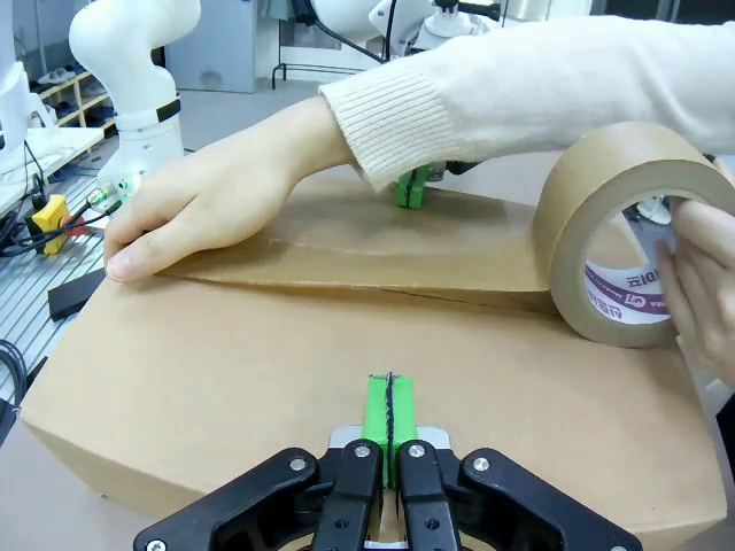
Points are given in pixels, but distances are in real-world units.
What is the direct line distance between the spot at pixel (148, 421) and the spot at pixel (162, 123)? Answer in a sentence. distance from the spot at pixel (148, 421) to the spot at pixel (162, 123) is roughly 0.589 metres
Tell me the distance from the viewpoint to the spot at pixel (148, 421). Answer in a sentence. The z-distance from the camera to the spot at pixel (148, 421) is 0.137 metres.
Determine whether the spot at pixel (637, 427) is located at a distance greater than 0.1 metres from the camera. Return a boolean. True
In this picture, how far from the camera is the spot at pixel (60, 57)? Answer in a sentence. The spot at pixel (60, 57) sits 2.172 metres from the camera.
